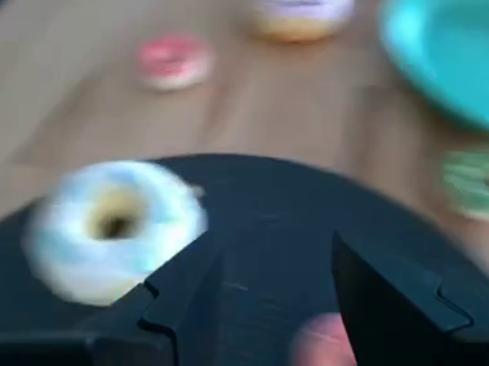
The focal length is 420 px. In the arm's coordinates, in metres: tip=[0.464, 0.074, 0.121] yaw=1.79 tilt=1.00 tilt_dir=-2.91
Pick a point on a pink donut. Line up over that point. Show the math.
Pink donut: at (321, 353)
Spot straight below the gripper: (269, 351)
Error right in the picture ≈ 0.020 m
Error up in the picture ≈ -0.007 m
Picture right, in the arm's axes = (cos(yaw), sin(yaw)) = (cos(1.79), sin(1.79)) = (-0.217, 0.976)
Picture up, in the arm's axes = (-sin(yaw), cos(yaw)) = (-0.976, -0.217)
Move = error right * picture right + error up * picture up = 0.020 * (-0.217, 0.976) + (-0.007) * (-0.976, -0.217) = (0.002, 0.021) m
New position = tip + move = (0.464, 0.074) + (0.002, 0.021) = (0.466, 0.095) m
Length of the move = sqrt(0.002^2 + 0.021^2) = 0.021 m
Already lined up (within 0.02 m)? 0.021 >= 0.02, so no
